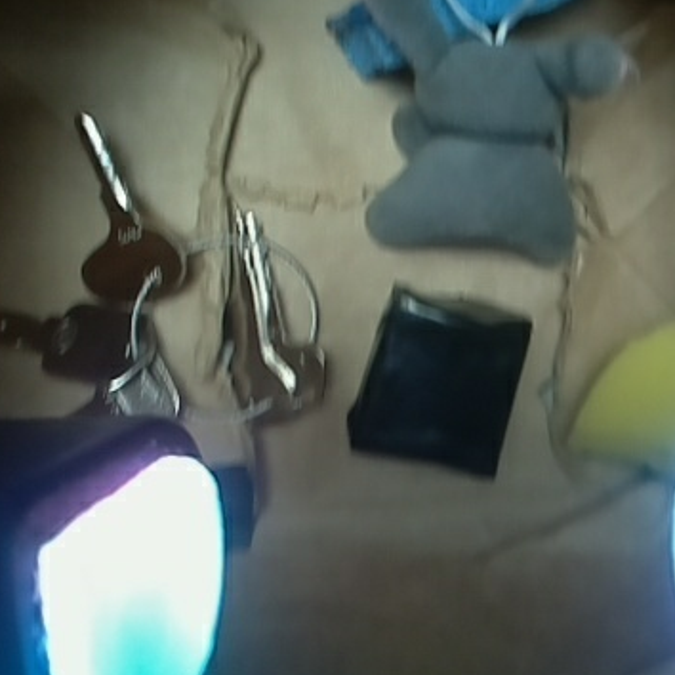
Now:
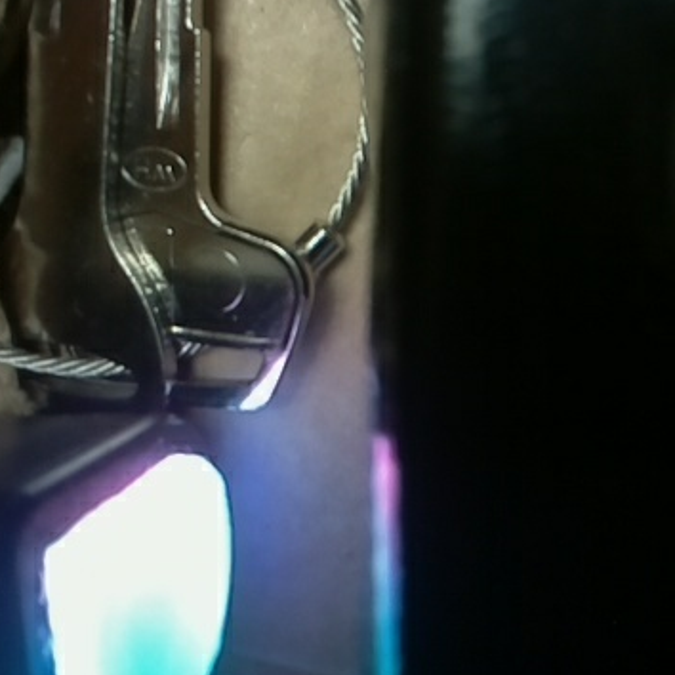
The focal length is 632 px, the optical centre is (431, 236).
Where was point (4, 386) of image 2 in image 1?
[240, 428]
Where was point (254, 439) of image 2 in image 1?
[329, 421]
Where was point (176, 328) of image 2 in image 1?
[298, 390]
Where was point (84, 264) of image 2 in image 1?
[263, 378]
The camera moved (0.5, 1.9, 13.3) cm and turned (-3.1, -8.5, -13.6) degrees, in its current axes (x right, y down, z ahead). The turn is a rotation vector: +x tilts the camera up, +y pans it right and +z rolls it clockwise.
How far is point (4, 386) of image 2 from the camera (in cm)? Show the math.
Same point in image 1: (240, 428)
Lens distortion: too large to triangulate
Depth ≈ 6.3 cm
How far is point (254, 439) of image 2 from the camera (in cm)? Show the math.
Same point in image 1: (329, 421)
Lens distortion: small
Without the rotation = (329, 421) rotated by (3.1, 8.5, 13.6) degrees = (388, 365)
Disparity in x = 388 − 254 = 134 px
Pixels from centre = 388 − 431 = -43 px
Depth = (focal length × move right − pixels from centre × move ahead) ÷ disparity = (632 × 0.5 − (-43) × 13.3) ÷ 134 = (316 − (-571.9)) ÷ 134 = 887.9 ÷ 134 = 6.6 cm
